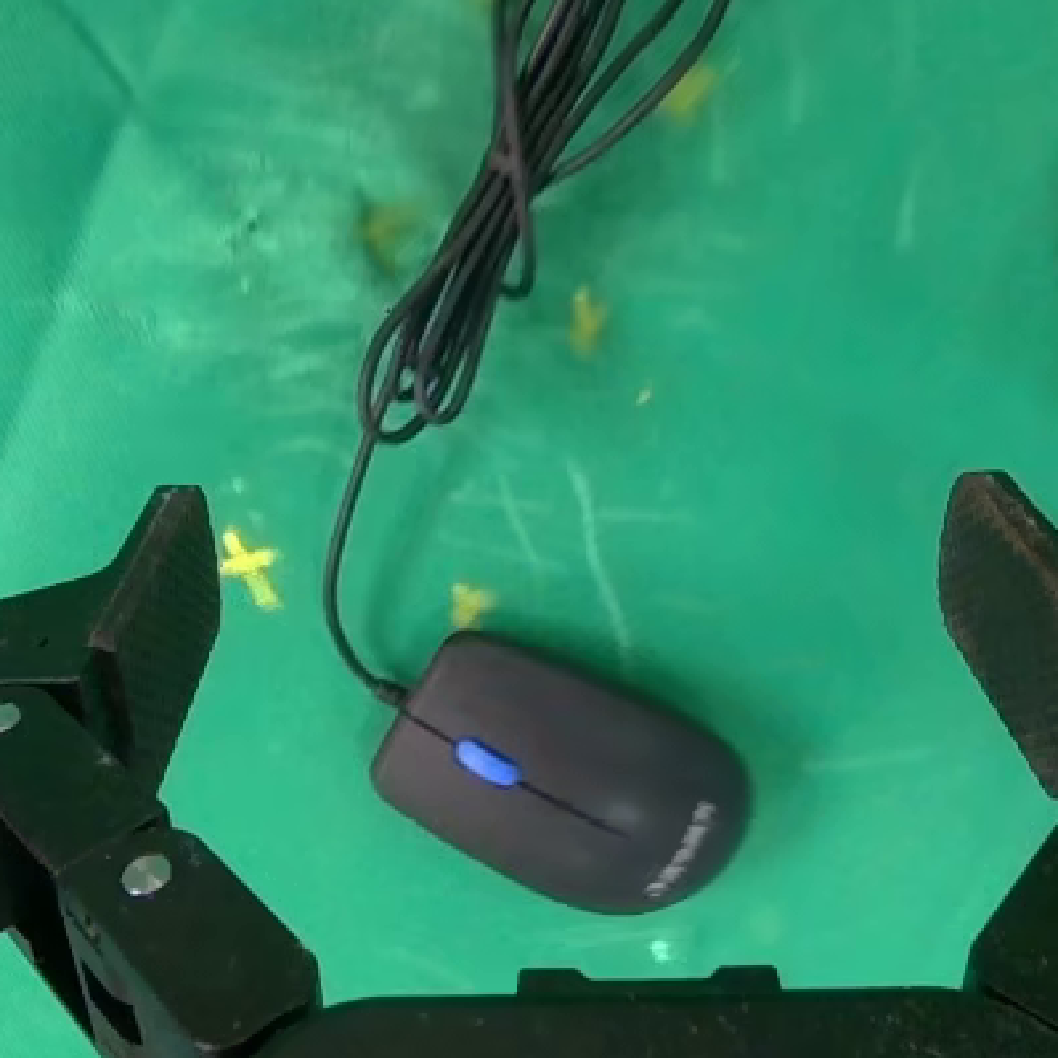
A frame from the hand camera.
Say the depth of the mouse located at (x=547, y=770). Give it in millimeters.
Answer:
Estimated at 304 millimeters.
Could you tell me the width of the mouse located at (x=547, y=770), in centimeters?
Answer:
I'd say 6.1 centimeters.
